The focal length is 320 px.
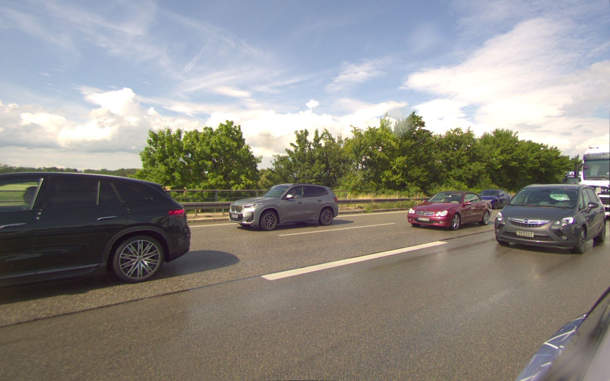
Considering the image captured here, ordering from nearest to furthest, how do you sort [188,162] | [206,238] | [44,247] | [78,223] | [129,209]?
[44,247]
[78,223]
[129,209]
[206,238]
[188,162]

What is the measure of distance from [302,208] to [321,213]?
3.18ft

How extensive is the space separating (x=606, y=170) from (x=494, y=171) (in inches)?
1171

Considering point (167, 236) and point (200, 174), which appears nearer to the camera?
point (167, 236)

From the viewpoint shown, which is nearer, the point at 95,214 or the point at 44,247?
the point at 44,247

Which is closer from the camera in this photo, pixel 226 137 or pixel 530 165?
pixel 226 137

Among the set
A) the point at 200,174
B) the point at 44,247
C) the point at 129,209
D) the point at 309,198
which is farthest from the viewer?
the point at 200,174

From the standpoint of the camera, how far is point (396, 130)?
30.4 m

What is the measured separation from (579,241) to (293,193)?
7903 millimetres

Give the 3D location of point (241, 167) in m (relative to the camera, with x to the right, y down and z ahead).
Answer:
(-4.24, -1.30, 22.49)

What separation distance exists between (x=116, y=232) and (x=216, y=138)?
56.4 feet

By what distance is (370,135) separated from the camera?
29.8m

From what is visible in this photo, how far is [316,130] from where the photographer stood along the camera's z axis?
29050 mm

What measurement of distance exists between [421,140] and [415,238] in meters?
25.2

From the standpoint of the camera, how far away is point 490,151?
41658 millimetres

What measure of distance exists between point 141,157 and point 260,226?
1415 cm

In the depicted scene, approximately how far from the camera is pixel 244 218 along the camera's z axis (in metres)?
11.0

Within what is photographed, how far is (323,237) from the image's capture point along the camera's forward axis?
30.0ft

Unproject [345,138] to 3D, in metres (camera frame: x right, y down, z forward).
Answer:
(5.03, -5.27, 35.40)

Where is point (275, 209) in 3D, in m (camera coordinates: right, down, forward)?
(-0.86, 0.74, 10.90)

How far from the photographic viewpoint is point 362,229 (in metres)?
11.0

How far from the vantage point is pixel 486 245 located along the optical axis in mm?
8067

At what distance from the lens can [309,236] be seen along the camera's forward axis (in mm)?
9384
